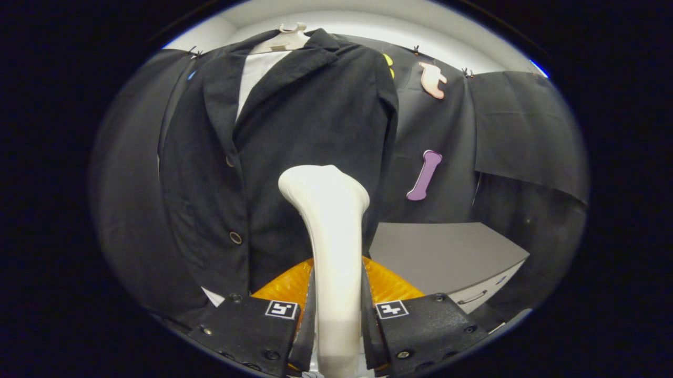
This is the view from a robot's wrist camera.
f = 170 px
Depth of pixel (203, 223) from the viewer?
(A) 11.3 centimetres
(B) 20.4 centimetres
(B) 20.4 centimetres

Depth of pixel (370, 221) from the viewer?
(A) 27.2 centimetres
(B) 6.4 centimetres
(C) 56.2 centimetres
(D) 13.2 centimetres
(A) 27.2 centimetres

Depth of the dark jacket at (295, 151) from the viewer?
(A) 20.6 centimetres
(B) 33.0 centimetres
(A) 20.6 centimetres

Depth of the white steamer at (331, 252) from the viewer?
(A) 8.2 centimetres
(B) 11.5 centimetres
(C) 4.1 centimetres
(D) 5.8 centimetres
(B) 11.5 centimetres

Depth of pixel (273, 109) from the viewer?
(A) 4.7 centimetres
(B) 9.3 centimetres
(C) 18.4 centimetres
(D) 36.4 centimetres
(C) 18.4 centimetres

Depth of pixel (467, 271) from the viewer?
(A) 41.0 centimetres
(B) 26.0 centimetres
(B) 26.0 centimetres

